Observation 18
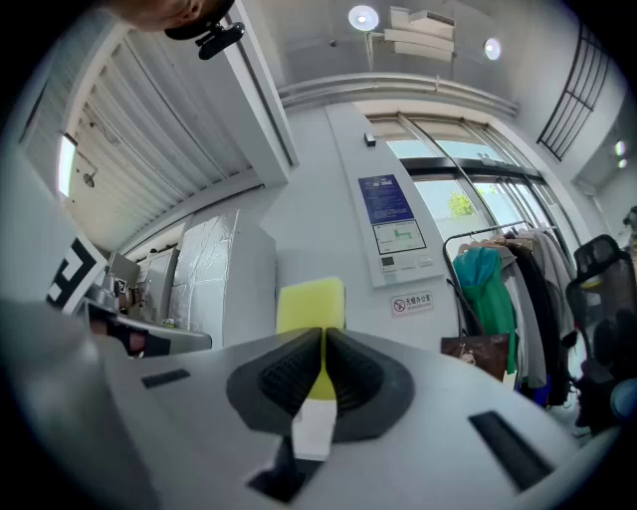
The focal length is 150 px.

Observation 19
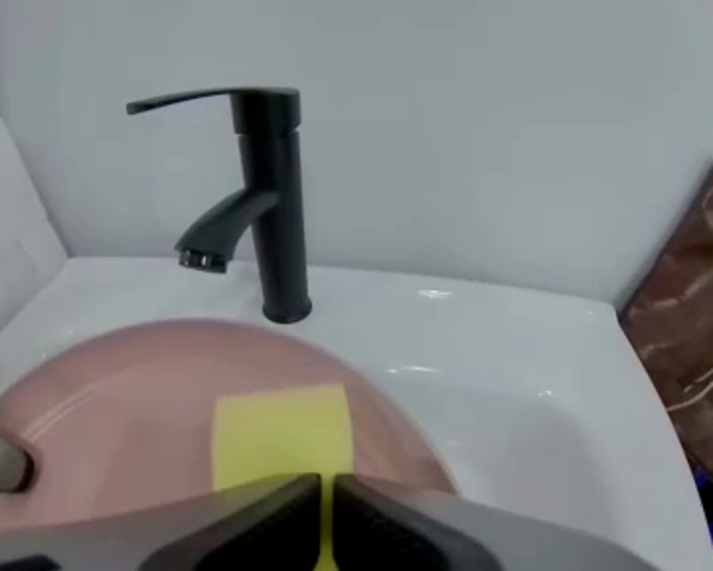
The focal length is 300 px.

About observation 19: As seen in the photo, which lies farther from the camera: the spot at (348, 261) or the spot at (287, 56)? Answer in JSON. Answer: {"result": "spot at (348, 261)"}
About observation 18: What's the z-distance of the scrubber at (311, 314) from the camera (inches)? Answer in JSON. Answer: {"result_in": 4.8}
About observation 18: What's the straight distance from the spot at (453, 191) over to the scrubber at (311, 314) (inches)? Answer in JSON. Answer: {"result_in": 82.8}
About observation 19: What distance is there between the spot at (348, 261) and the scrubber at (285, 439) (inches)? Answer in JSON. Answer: {"result_in": 9.5}
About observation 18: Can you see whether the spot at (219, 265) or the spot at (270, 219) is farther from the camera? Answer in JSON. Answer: {"result": "spot at (270, 219)"}
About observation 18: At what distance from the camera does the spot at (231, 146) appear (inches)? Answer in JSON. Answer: {"result_in": 45.3}
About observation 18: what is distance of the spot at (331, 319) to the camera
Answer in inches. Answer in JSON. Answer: {"result_in": 4.5}
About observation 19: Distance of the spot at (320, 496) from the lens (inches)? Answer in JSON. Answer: {"result_in": 3.7}
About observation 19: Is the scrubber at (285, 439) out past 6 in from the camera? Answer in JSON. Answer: {"result": false}
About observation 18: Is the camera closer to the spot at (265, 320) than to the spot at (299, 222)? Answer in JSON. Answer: {"result": true}
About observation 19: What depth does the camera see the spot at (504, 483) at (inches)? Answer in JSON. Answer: {"result_in": 8.9}
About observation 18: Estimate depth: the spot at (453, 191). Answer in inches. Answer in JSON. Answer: {"result_in": 52.9}
